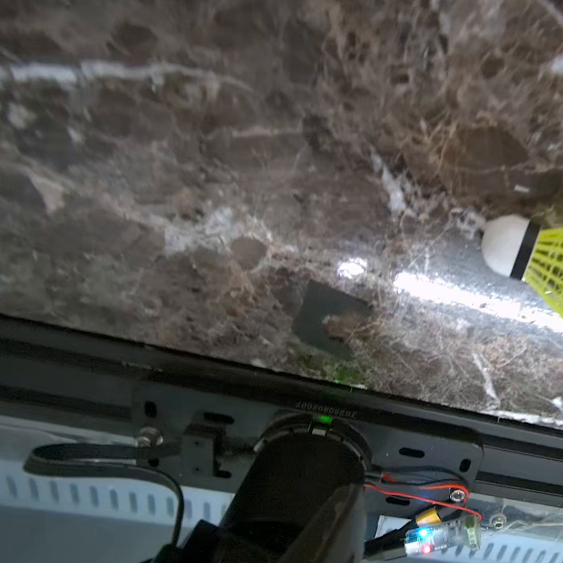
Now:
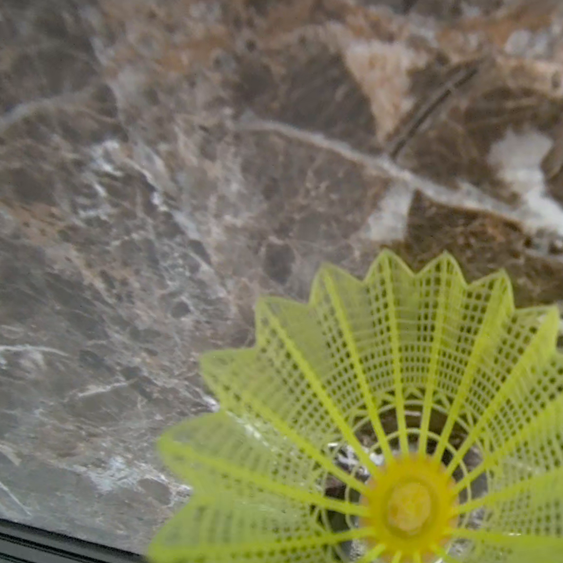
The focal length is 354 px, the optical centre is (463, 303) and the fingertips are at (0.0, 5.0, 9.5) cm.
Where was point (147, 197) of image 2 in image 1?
out of view
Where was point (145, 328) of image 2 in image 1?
[358, 86]
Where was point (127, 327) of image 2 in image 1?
[341, 81]
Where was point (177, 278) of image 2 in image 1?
[414, 56]
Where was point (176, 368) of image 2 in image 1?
[364, 127]
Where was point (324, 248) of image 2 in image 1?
[524, 66]
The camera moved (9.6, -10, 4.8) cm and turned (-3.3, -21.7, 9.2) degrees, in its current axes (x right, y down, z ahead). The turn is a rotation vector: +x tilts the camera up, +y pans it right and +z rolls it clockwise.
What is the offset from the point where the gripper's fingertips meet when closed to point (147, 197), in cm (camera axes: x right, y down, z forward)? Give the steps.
Same point in image 1: out of view, so can't triangulate
Depth ≈ 8.6 cm
Right of the camera ≈ -7.7 cm
Down from the camera ≈ -2.4 cm
From the fingertips = (right, down, depth) - fingertips = (-7.7, -2.4, 8.6) - (0.0, 5.0, 9.5) = (-7.7, -7.4, -0.9) cm
Is that point where the fingertips would close? no
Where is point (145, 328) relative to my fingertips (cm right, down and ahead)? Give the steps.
Same point in image 1: (358, 86)
Lens distortion: small
Without the rotation = (358, 86) rotated by (3.3, 21.7, -9.2) degrees = (459, 79)
Parallax in x = 459 - 145 = 314 px
Pixels from centre = 459 - 463 = -4 px
Depth = (focal length · move right - pixels from centre · move ahead) / parallax = (354 · 9.6 - (-4) · 4.8) / 314 = (3398.4 - (-19.2)) / 314 = 3417.6 / 314 = 10.9 cm
Right of the camera = (x - centre x) · depth / focal length = (145 - 463) · 10.9 / 354 = -9.8 cm
Down from the camera = (y - centre y) · depth / focal length = (328 - 303) · 10.9 / 354 = 0.8 cm
From the fingertips = (right, down, depth) - fingertips = (-9.8, 0.8, 10.9) - (0.0, 5.0, 9.5) = (-9.8, -4.2, 1.4) cm
Is that point where the fingertips would close? no
